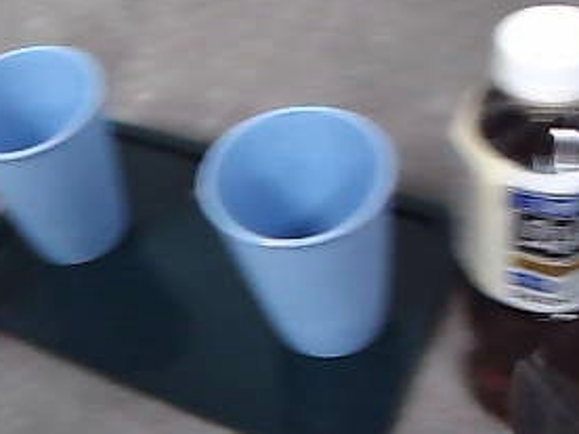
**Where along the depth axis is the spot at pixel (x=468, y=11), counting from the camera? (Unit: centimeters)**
63.4

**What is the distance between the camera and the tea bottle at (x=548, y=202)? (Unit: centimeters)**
32.5

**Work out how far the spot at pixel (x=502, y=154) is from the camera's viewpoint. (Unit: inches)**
12.8

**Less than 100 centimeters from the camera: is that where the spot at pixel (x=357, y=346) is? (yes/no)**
Yes

